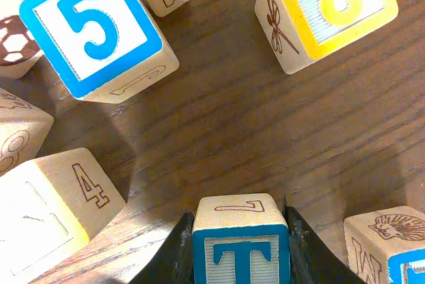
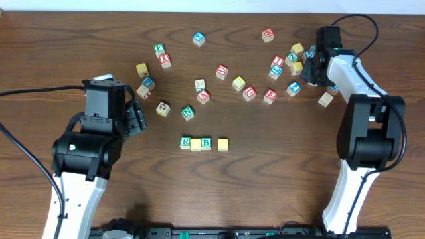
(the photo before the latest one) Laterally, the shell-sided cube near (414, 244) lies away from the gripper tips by 6cm to the right.
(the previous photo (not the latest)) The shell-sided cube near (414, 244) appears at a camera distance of 8cm.
